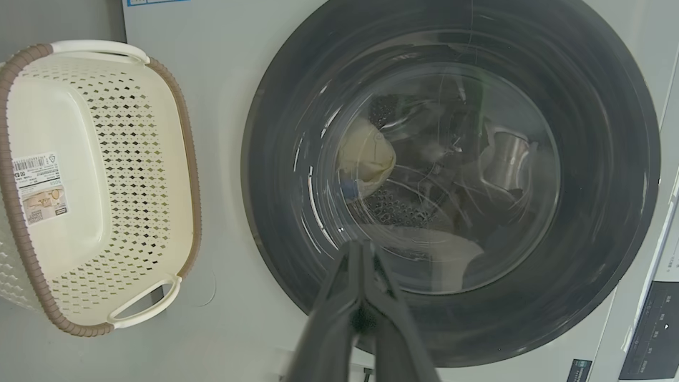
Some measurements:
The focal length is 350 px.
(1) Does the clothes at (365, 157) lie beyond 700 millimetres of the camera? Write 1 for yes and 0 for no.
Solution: 0
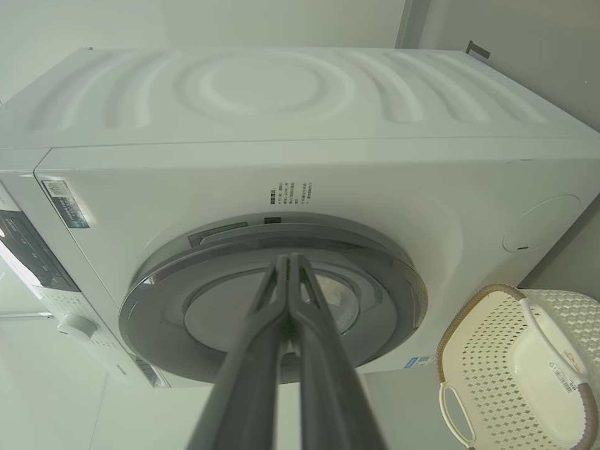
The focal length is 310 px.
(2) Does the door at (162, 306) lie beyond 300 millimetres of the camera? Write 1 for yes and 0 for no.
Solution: 1
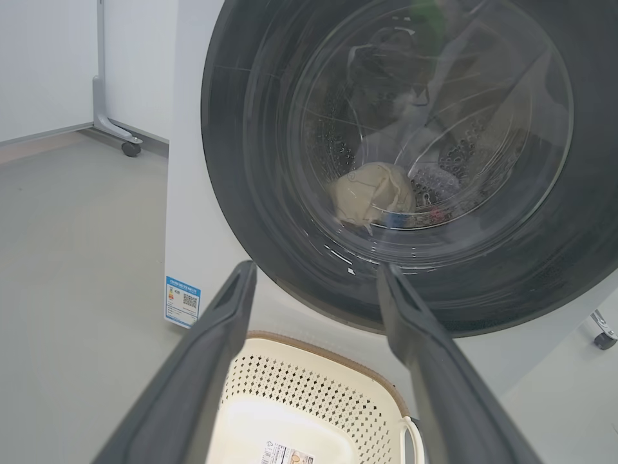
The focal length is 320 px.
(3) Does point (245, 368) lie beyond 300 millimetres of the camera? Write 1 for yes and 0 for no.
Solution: 1
